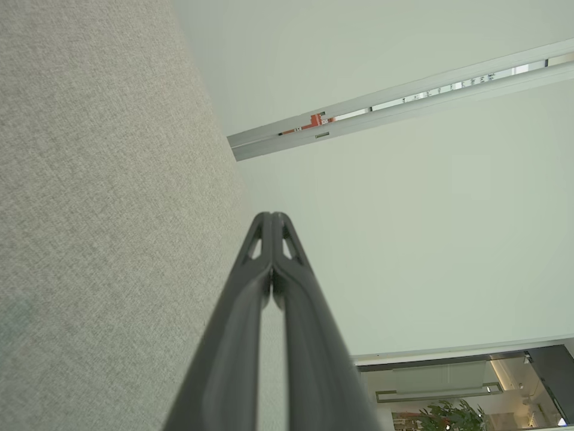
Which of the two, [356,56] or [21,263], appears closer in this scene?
[21,263]

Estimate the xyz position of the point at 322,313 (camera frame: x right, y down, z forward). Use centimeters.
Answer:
(0.8, 2.1, 6.5)

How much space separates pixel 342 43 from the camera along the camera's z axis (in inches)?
24.25

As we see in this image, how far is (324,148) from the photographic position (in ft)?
2.48

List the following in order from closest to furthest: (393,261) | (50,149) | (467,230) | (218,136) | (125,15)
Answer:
(50,149) < (125,15) < (218,136) < (467,230) < (393,261)

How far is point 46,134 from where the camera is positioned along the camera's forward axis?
143mm

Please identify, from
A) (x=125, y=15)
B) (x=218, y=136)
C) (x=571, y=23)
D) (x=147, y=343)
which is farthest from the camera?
(x=571, y=23)

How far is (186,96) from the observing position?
30.1cm

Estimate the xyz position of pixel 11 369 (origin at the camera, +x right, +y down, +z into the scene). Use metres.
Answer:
(-0.121, 0.068, 0.115)

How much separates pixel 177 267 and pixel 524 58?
2.624 ft

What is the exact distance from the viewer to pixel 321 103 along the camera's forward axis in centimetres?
68.9

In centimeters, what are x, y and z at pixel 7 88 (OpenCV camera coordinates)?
(-13.8, -6.3, 12.6)

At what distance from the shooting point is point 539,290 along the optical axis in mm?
986

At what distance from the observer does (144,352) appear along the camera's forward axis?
185 mm

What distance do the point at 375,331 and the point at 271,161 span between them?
2.596 ft

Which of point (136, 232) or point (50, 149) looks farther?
point (136, 232)

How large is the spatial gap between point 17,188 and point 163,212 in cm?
10.5

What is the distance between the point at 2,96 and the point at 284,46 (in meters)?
0.61

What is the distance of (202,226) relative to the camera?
0.28 metres

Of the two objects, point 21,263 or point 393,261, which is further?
point 393,261

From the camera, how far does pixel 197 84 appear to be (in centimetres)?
33.7

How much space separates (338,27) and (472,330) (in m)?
1.11

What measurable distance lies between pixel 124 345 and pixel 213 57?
2.139 ft
